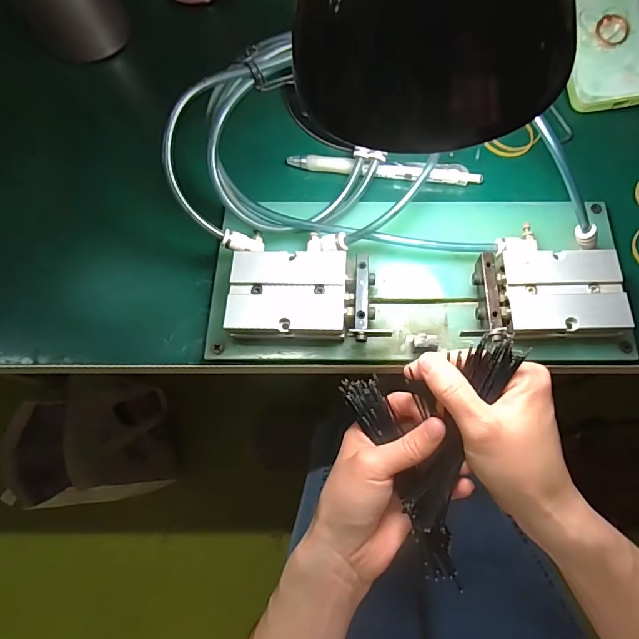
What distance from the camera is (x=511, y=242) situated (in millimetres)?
277

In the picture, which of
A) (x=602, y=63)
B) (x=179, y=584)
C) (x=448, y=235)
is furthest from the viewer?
(x=179, y=584)

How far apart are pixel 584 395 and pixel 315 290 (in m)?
0.733

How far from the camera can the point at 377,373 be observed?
28.8cm

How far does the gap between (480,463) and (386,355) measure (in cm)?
8.7

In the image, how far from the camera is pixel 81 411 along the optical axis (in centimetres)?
77.3

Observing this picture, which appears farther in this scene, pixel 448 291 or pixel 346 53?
pixel 448 291

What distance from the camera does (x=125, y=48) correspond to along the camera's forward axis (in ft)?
1.389

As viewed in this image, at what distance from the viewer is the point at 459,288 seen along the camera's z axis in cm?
29.0

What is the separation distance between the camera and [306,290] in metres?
0.280

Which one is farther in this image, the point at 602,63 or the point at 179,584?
the point at 179,584

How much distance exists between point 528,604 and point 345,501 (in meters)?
0.267

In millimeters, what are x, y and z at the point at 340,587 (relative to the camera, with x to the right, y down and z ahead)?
(15, 158, 257)

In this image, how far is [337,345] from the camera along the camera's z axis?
285 millimetres

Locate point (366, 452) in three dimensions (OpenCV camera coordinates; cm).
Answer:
(3.1, 7.9, 25.8)

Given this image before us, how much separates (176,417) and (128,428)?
5.75 inches

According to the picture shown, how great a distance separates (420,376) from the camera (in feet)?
0.811

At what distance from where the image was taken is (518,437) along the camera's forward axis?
217 millimetres

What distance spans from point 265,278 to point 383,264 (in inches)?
3.17

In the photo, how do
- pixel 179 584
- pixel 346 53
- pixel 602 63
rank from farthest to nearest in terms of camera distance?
pixel 179 584
pixel 602 63
pixel 346 53

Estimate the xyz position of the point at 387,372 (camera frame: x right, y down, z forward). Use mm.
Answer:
(48, 35, 285)

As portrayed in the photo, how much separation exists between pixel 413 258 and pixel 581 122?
194 millimetres

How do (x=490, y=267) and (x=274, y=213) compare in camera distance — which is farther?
(x=274, y=213)
